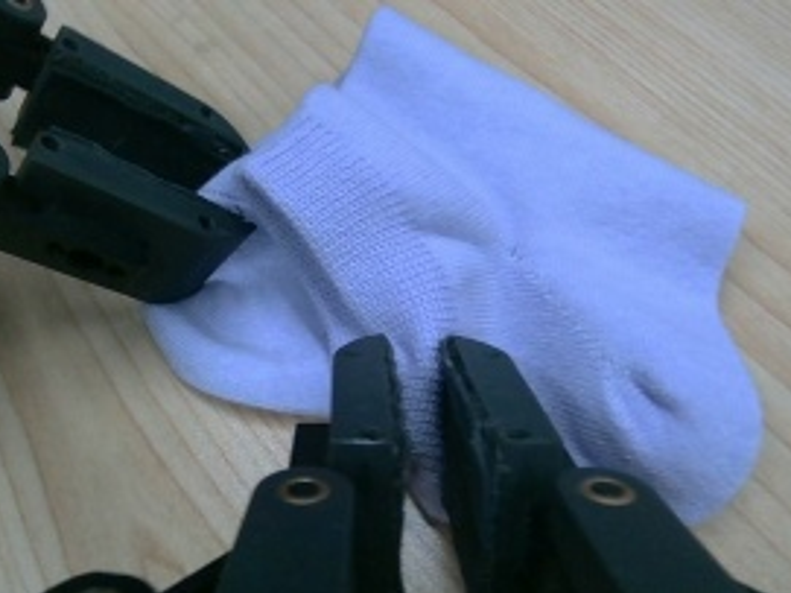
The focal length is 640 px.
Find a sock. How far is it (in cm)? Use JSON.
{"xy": [462, 217], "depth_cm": 9.7}
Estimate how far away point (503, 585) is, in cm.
7.3
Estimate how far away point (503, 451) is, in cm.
7.0
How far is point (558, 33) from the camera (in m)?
0.165
